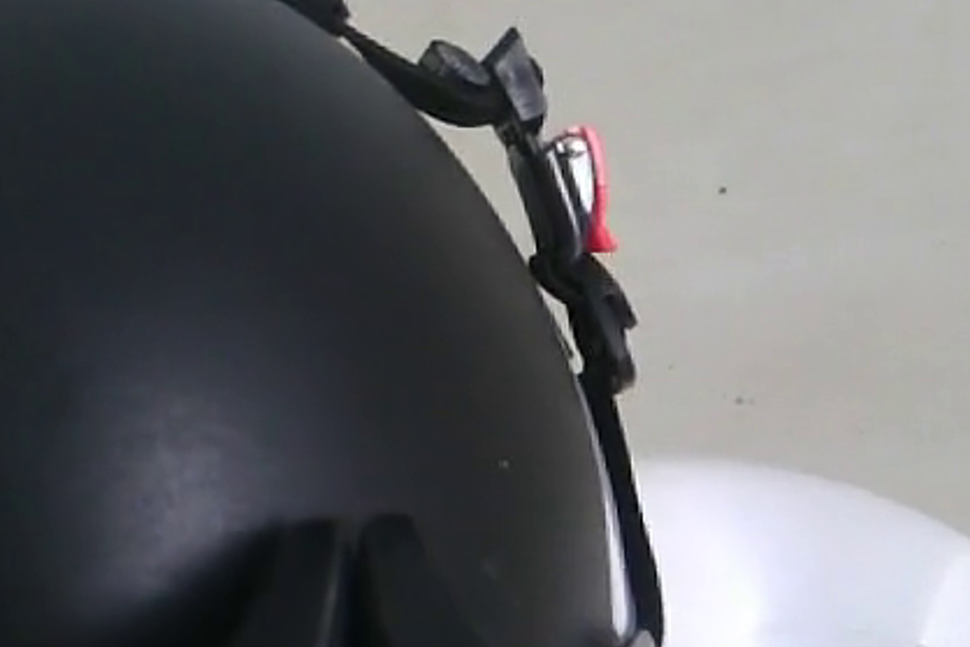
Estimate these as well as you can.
1. By how much, and which way, is the matte shell at (33, 253) off to the side of the gripper?
0.029 m to the left.
